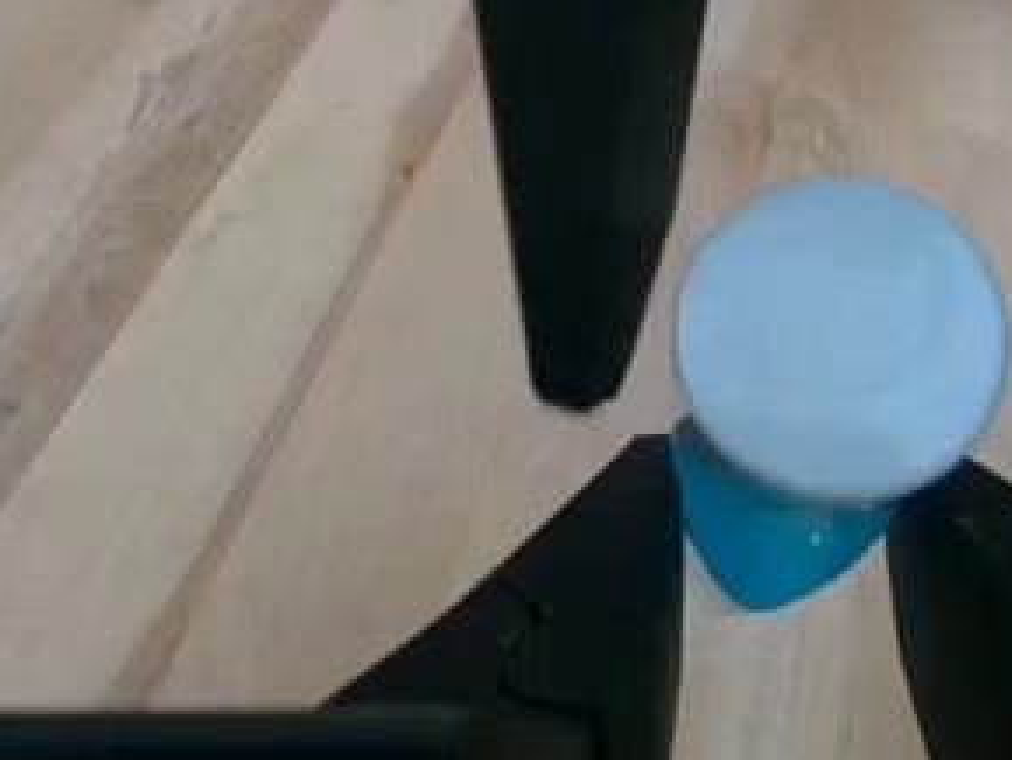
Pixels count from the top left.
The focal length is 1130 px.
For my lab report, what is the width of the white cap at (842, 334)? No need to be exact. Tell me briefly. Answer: I'd estimate 21mm.
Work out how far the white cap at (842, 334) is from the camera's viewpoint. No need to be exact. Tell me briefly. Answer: The white cap at (842, 334) sits about 73mm away.
